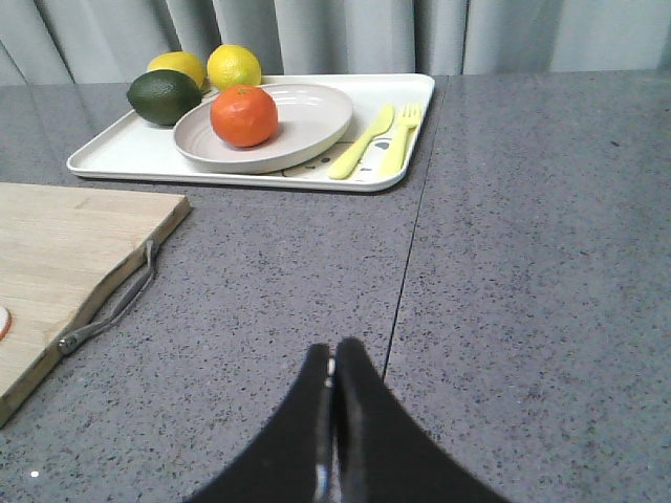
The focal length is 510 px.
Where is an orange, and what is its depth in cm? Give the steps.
Location: (243, 112)
Edges: (221, 93), (267, 138)
Span in the image = √((267 - 221)² + (138 - 93)²) = 64 px
True span ≈ 6.7 cm
Distance from the camera = focal length × true span / span in the image = 510 × 6.7 / 64 = 53.4 cm
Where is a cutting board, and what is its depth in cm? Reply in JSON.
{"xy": [73, 241], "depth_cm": 44.0}
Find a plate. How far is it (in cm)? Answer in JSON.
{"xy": [316, 112], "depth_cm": 61.5}
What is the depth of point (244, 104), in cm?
53.6
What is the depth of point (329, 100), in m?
0.62
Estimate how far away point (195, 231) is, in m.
0.46
